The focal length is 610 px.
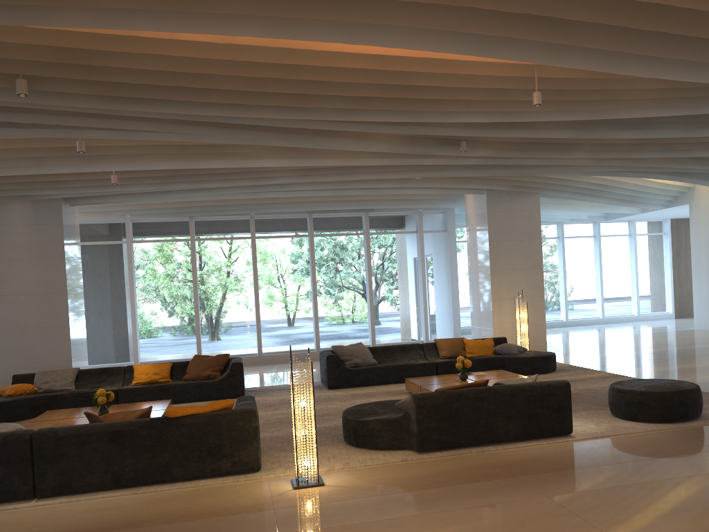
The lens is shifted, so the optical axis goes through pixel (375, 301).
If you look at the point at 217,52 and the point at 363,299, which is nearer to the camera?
the point at 217,52

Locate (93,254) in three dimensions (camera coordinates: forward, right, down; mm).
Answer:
(13840, -6355, -1057)

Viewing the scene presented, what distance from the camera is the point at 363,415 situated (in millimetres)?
6385

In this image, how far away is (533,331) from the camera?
13.4 meters

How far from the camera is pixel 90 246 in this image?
1382 cm

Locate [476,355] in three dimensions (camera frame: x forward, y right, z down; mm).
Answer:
(10947, 1787, 954)

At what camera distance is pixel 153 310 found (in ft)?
46.4

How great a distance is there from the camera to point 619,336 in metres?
16.4

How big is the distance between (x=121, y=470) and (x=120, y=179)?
631 cm

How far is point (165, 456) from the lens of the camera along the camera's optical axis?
5372 millimetres

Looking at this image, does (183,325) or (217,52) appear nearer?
(217,52)

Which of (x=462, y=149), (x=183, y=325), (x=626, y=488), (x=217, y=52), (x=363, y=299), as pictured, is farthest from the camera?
(x=363, y=299)

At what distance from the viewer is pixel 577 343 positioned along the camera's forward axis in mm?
15104

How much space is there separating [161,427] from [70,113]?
136 inches

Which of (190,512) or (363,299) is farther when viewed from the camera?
(363,299)

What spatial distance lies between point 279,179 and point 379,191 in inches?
101

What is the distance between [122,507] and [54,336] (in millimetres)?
7490

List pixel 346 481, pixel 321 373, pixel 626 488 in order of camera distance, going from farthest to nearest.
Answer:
pixel 321 373 > pixel 346 481 > pixel 626 488

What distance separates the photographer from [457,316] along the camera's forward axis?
1559cm

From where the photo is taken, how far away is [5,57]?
5.20 meters

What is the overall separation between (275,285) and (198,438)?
31.2ft

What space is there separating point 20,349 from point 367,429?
8.06 meters

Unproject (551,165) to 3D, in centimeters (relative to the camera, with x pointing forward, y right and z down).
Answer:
(1068, 306, -236)
